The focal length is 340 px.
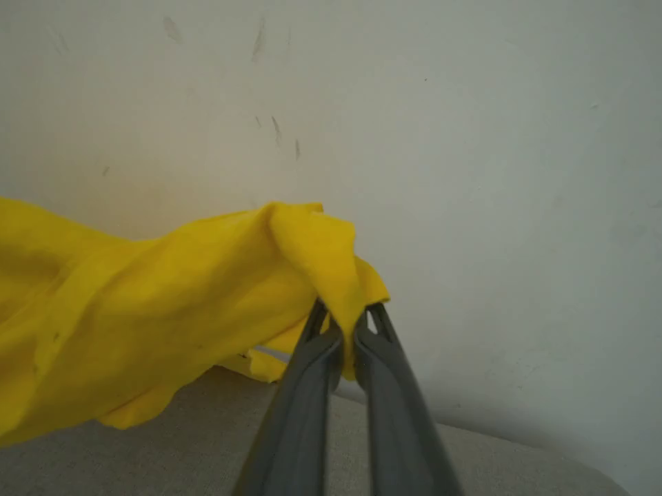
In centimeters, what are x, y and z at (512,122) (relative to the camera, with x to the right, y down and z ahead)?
(11.8, -8.2, 21.4)

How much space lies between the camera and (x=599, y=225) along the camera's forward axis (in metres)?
0.240

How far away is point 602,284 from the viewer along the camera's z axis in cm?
26.8

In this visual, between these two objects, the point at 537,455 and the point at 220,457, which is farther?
the point at 537,455

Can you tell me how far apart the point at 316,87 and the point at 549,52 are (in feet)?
0.471

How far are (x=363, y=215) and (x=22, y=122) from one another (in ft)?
1.020

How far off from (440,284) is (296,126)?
0.600 feet

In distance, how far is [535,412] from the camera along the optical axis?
38.8cm

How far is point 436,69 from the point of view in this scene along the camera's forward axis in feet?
0.682

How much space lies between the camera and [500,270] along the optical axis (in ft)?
0.926

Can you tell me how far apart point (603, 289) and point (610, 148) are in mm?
126

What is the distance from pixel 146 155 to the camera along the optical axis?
29.5cm

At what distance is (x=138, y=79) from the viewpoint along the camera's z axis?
256mm

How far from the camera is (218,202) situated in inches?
12.12

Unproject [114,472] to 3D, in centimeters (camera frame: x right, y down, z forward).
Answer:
(-15.1, 15.7, 24.0)

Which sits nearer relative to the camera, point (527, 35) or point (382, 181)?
point (527, 35)

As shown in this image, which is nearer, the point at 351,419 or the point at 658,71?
the point at 658,71
